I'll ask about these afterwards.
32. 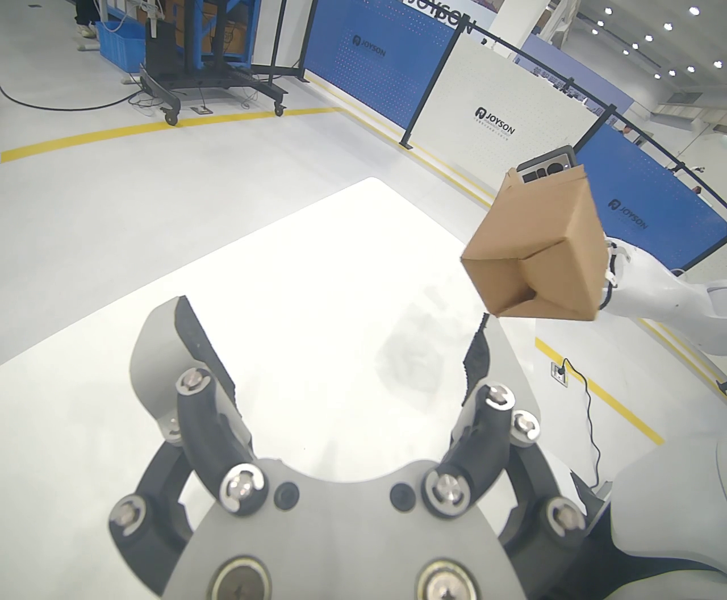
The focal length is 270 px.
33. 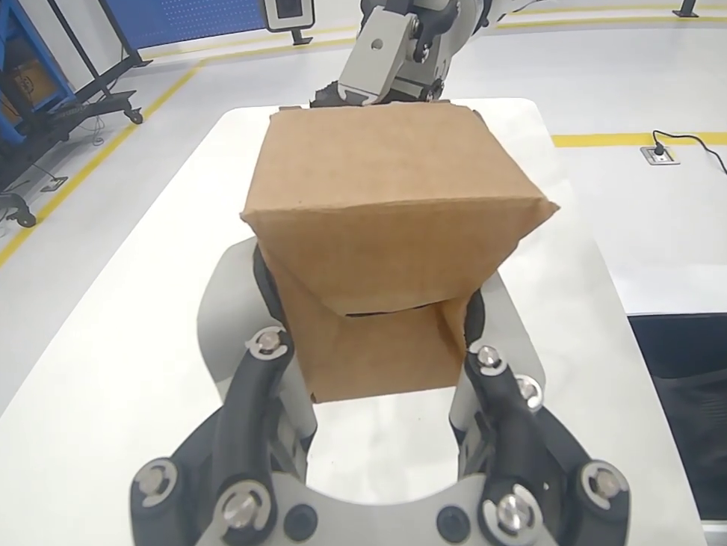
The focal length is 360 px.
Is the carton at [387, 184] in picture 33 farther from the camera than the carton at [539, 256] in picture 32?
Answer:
no
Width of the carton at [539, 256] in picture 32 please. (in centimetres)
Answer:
11.0
